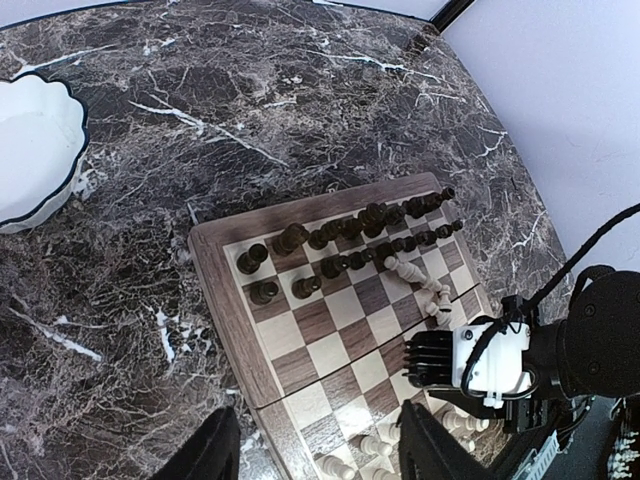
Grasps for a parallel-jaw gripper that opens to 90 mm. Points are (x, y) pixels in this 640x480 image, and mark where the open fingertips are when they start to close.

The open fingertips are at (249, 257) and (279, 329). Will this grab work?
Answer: No

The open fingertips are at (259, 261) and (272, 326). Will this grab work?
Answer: No

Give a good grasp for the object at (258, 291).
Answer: [[239, 304], [283, 290]]

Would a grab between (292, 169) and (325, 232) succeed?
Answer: No

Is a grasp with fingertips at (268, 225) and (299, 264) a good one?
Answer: Yes

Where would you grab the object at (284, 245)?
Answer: [[284, 224], [291, 265]]

